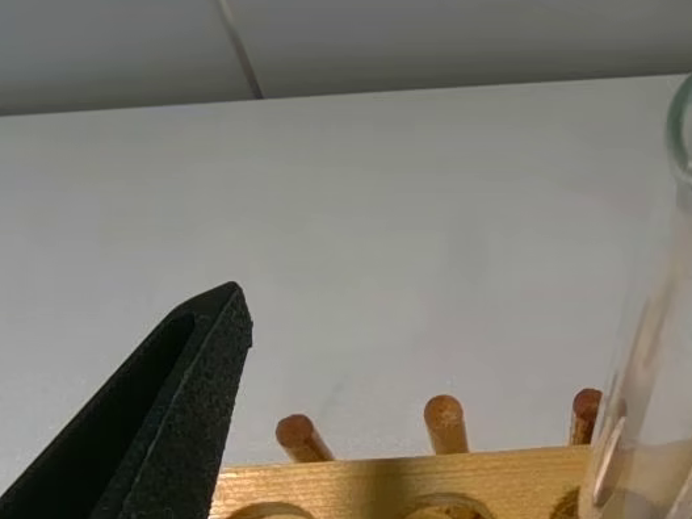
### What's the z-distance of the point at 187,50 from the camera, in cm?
About 34 centimeters

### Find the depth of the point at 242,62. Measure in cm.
About 34 centimeters

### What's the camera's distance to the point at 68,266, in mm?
About 317 millimeters

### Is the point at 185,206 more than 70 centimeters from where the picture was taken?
No

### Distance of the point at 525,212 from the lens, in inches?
About 11 inches

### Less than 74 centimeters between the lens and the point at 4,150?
Yes

